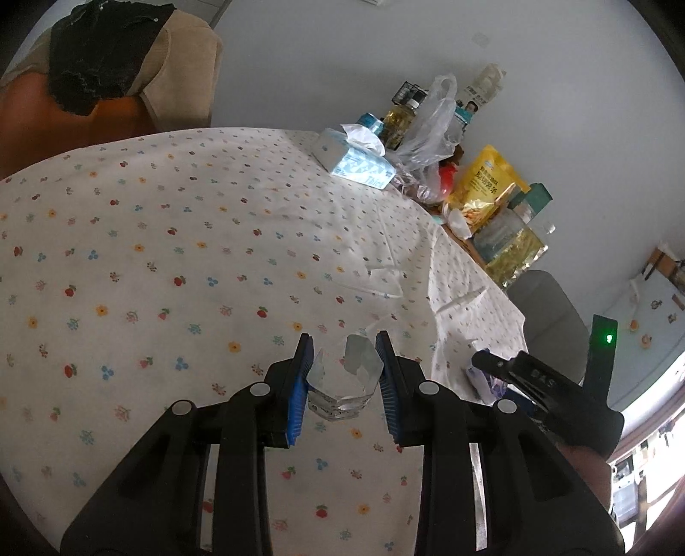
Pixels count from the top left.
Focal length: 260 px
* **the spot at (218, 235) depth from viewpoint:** 0.18 m
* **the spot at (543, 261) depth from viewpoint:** 0.89 m
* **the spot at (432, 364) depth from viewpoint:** 0.21 m
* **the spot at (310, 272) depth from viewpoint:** 0.22 m
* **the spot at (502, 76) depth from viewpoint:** 0.61 m
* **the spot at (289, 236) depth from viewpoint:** 0.23 m
